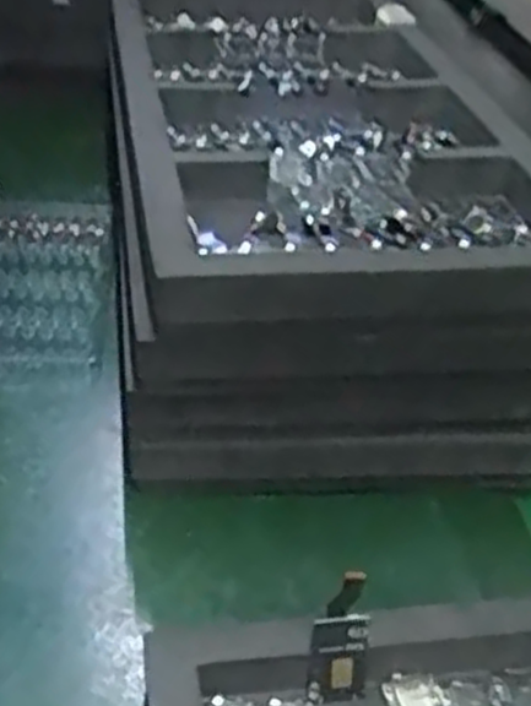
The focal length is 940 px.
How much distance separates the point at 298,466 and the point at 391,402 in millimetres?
57

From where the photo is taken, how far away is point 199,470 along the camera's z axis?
1.553 ft

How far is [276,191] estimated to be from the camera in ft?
1.743

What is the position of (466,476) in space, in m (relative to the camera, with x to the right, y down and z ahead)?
(0.106, 0.065, 0.500)

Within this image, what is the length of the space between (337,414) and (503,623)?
0.450 feet

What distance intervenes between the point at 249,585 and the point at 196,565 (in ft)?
0.088

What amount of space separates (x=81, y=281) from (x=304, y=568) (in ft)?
0.976

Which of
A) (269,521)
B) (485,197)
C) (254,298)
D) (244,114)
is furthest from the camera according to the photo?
(244,114)

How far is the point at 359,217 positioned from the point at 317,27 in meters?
0.329

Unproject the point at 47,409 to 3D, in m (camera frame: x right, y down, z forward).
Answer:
(-0.124, 0.032, 0.531)

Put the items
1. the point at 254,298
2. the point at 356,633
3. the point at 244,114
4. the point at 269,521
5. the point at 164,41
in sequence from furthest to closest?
the point at 164,41
the point at 244,114
the point at 269,521
the point at 254,298
the point at 356,633

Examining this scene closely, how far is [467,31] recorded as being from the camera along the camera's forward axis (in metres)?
1.366

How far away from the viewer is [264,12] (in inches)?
31.45

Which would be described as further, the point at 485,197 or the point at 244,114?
the point at 244,114

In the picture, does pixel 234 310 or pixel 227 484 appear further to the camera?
pixel 227 484

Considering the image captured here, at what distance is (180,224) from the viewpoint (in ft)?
1.464

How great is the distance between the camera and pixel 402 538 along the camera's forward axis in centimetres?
46.6

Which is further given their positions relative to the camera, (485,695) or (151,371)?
(151,371)

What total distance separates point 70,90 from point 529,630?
607mm

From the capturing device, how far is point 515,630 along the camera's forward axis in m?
0.376

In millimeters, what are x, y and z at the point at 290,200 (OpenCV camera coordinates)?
(13, -80, 526)

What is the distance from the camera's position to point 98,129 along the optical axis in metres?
0.814

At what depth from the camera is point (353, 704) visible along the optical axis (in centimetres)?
36.6
